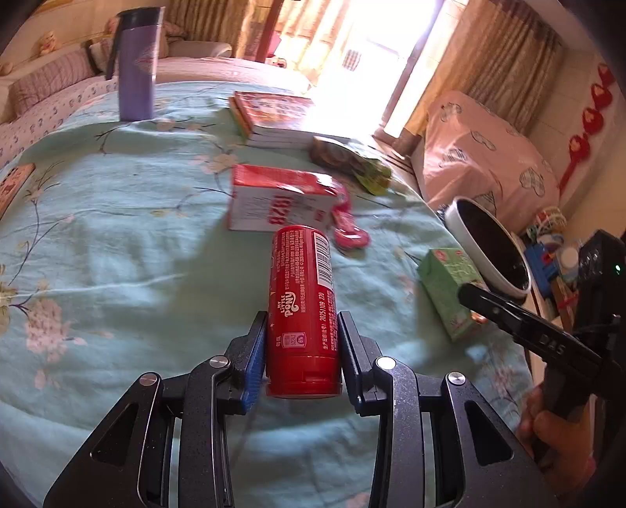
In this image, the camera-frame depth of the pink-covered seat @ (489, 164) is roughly 1003 millimetres.
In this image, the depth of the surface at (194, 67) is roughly 1055 millimetres.
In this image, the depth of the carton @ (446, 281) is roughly 183 millimetres.
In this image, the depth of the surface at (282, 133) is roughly 286 millimetres.
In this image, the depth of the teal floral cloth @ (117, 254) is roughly 145 millimetres.
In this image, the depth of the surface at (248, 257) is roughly 182 millimetres.
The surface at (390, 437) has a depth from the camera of 46 millimetres.
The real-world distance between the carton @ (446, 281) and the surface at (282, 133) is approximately 259 millimetres.
